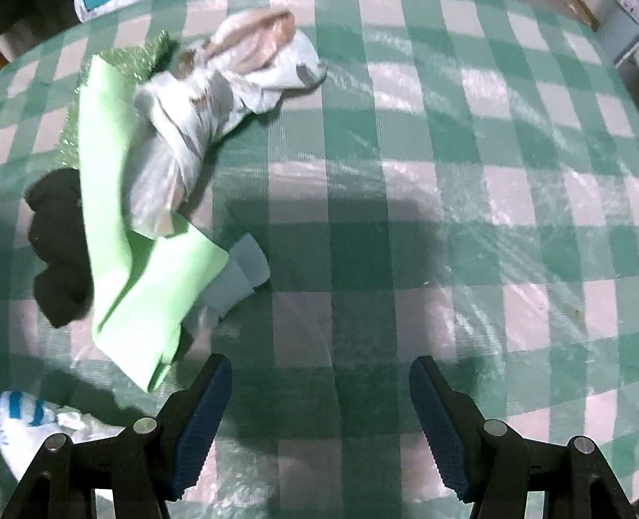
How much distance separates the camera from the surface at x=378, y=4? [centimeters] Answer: It's about 17.3 centimeters away.
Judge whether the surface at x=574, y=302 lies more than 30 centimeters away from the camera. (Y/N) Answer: N
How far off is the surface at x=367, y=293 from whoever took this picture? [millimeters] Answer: Somewhere near 154 millimeters.
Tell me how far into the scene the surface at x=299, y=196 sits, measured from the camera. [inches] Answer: The camera is 6.5 inches from the surface at x=299, y=196.
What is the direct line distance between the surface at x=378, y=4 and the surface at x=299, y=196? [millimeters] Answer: It's about 152 millimeters.
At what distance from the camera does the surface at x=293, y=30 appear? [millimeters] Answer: About 149 millimeters.
